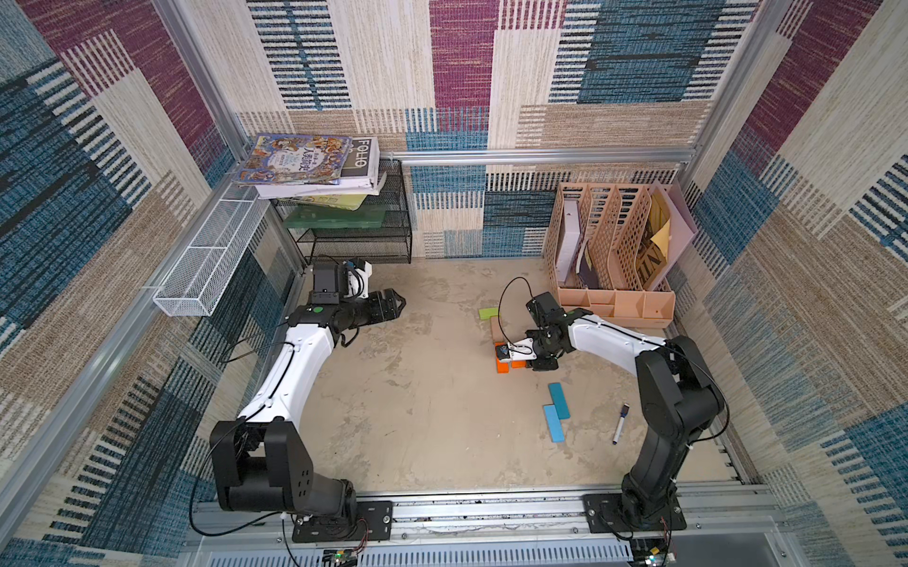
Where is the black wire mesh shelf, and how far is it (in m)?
(373, 226), 0.961 m
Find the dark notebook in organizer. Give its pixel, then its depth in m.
(590, 279), 1.118 m
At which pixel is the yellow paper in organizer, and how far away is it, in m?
(661, 238), 0.922 m
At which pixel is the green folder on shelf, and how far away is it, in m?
(312, 216), 0.995 m
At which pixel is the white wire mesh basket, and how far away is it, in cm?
(194, 287), 71.1 cm
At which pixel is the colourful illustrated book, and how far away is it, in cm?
(270, 158), 83.4 cm
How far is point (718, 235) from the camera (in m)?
0.91
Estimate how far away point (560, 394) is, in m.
0.92
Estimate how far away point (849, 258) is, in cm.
60.6
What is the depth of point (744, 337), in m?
0.83
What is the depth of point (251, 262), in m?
0.99
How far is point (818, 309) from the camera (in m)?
0.66
